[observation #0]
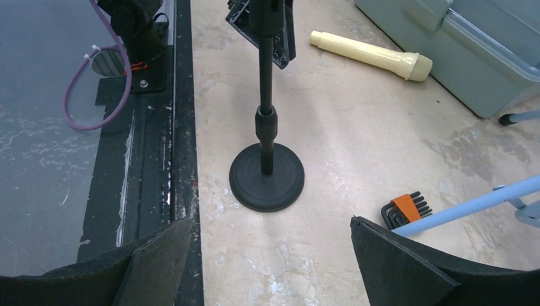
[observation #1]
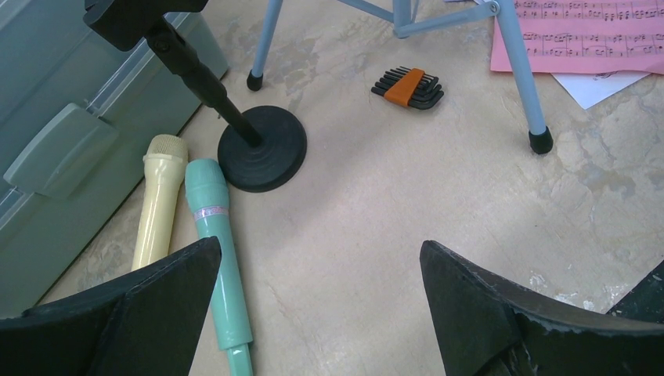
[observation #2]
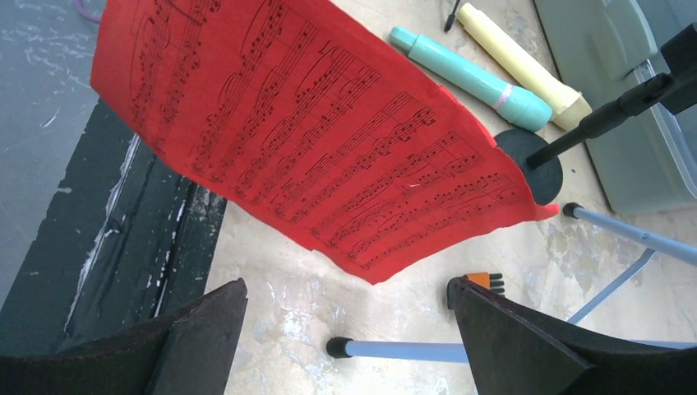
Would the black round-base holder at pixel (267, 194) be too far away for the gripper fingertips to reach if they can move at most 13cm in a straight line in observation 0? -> yes
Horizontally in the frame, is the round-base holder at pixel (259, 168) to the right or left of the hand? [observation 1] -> left
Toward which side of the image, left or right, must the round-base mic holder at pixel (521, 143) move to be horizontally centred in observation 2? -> left
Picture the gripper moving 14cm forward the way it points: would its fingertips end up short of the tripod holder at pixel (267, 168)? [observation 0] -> yes
